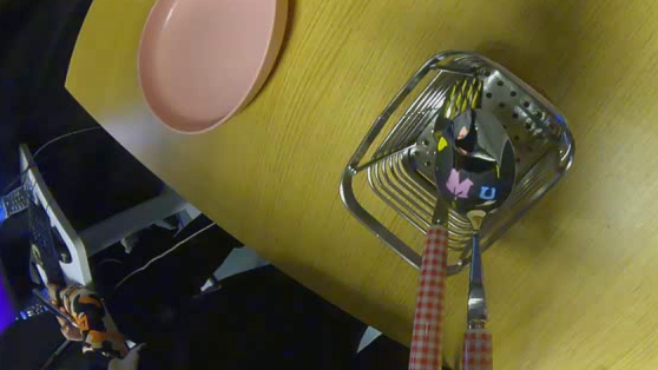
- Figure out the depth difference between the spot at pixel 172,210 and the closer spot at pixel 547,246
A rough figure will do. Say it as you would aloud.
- one thousand two hundred six millimetres
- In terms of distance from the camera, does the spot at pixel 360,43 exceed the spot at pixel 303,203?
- no
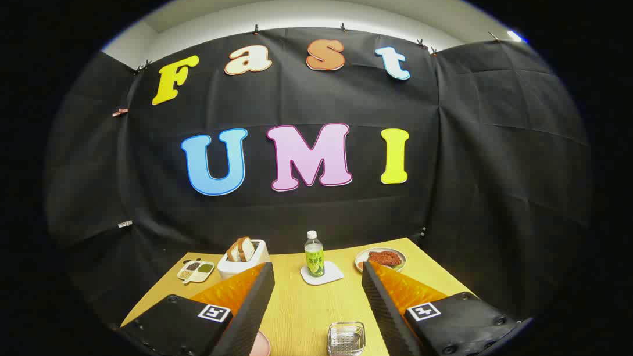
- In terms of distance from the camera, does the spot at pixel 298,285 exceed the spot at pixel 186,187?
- no
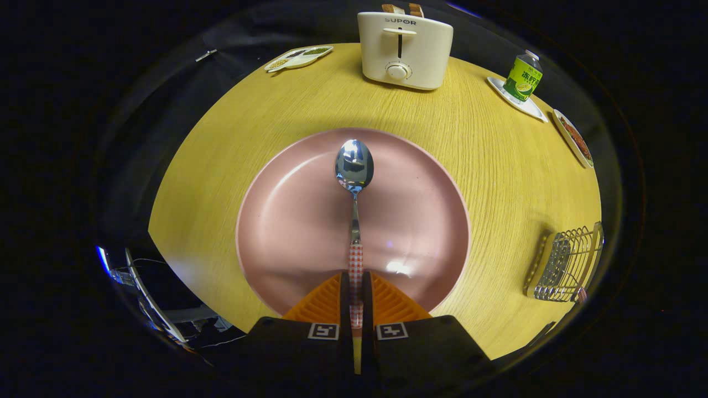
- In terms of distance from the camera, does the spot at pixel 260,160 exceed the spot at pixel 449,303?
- yes
